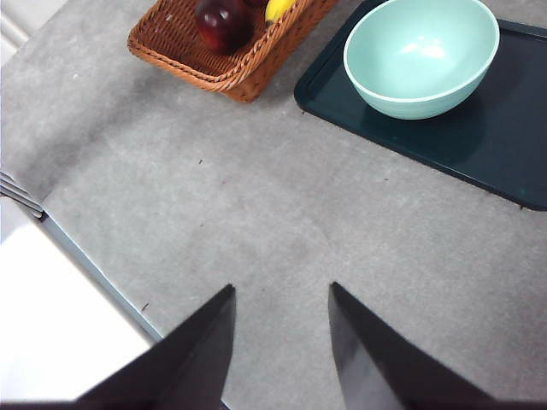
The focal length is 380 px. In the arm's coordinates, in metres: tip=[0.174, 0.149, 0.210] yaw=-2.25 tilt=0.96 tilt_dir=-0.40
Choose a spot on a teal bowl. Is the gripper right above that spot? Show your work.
Teal bowl: pixel (419, 55)
Going straight down, the gripper lands at: (374, 372)
Gap right in the image: about 0.078 m
Gap up in the image: about 0.278 m
Image right, in the arm's axes = (cos(yaw), sin(yaw)) = (cos(-2.25), sin(-2.25)) = (-0.628, -0.778)
Image up, in the arm's axes = (-sin(yaw), cos(yaw)) = (0.778, -0.628)
Move = gap right * image right + gap up * image up = 0.078 * (-0.628, -0.778) + 0.278 * (0.778, -0.628) = (0.167, -0.235) m
Goal = tip + move = (0.174, 0.149) + (0.167, -0.235) = (0.341, -0.086) m
Length of the move = sqrt(0.167^2 + (-0.235)^2) = 0.288 m
Lined up (within 0.02 m)? 0.288 >= 0.02, so no
